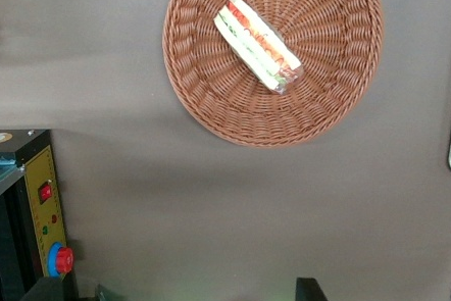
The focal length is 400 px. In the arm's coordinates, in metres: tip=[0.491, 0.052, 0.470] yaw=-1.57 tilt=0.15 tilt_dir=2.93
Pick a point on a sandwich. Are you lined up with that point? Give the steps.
Sandwich: pixel (259, 43)
Spot straight below the gripper: (211, 99)
Offset right in the picture ≈ 0.064 m
Offset up in the picture ≈ 0.082 m
Picture right, in the arm's axes = (cos(yaw), sin(yaw)) = (cos(-1.57), sin(-1.57)) = (0.001, -1.000)
Picture up, in the arm's axes = (-sin(yaw), cos(yaw)) = (1.000, 0.001)
Move = offset right × picture right + offset up × picture up = 0.064 × (0.001, -1.000) + 0.082 × (1.000, 0.001) = (0.082, -0.064) m
Goal = tip + move = (0.491, 0.052) + (0.082, -0.064) = (0.573, -0.012) m
Length of the move = √(0.082² + (-0.064)²) = 0.104 m
Lined up (within 0.02 m)? 0.104 ≥ 0.02, so no
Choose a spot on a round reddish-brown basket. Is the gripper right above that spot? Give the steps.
Round reddish-brown basket: pixel (219, 111)
Spot straight below the gripper: (211, 99)
Offset right in the picture ≈ 0.013 m
Offset up in the picture ≈ -0.018 m
Picture right, in the arm's axes = (cos(yaw), sin(yaw)) = (cos(-1.57), sin(-1.57)) = (0.001, -1.000)
Picture up, in the arm's axes = (-sin(yaw), cos(yaw)) = (1.000, 0.001)
Move = offset right × picture right + offset up × picture up = 0.013 × (0.001, -1.000) + (-0.018) × (1.000, 0.001) = (-0.018, -0.013) m
Goal = tip + move = (0.491, 0.052) + (-0.018, -0.013) = (0.473, 0.039) m
Length of the move = √((-0.018)² + (-0.013)²) = 0.022 m
Lined up (within 0.02 m)? 0.022 ≥ 0.02, so no
